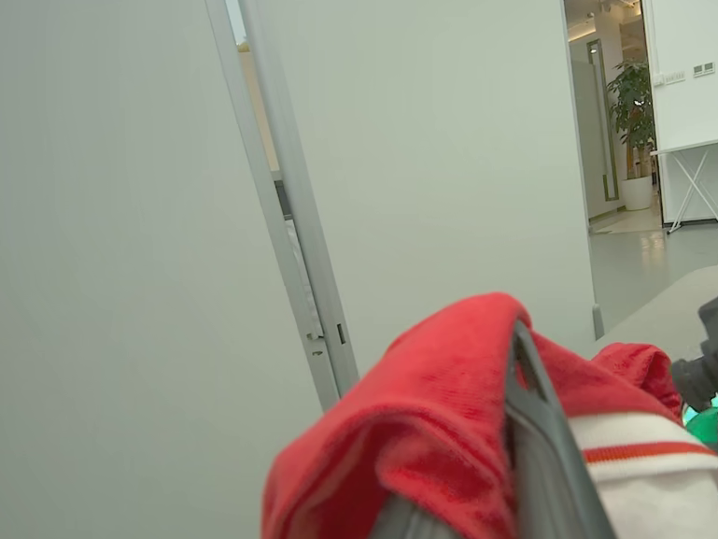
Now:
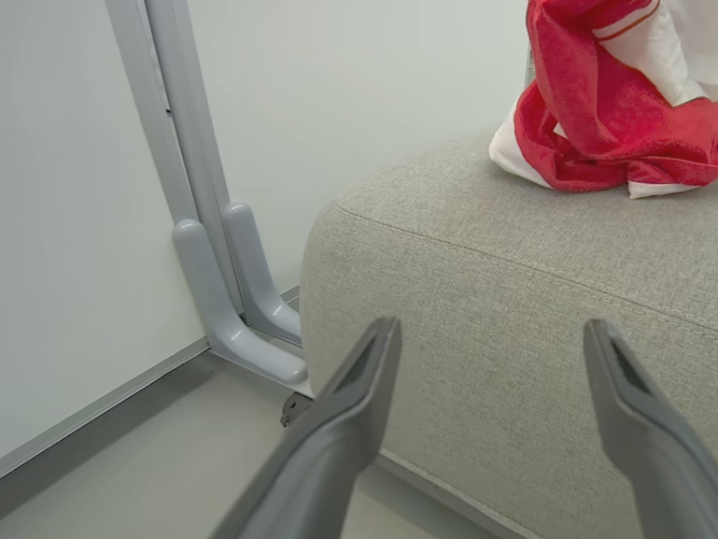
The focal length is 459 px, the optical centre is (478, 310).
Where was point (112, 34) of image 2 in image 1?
[310, 378]
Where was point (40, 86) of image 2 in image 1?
[273, 422]
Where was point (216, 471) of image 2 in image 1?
out of view
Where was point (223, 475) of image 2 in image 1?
out of view
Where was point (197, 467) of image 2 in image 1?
out of view
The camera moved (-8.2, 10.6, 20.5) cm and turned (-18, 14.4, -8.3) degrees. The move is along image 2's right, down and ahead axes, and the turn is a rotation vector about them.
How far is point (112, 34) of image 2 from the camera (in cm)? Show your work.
In image 1: (310, 378)
Lens distortion: too large to triangulate
Depth ≈ 41.3 cm
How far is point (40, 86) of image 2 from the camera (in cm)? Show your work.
In image 1: (273, 422)
Lens distortion: too large to triangulate
Depth ≈ 37.7 cm
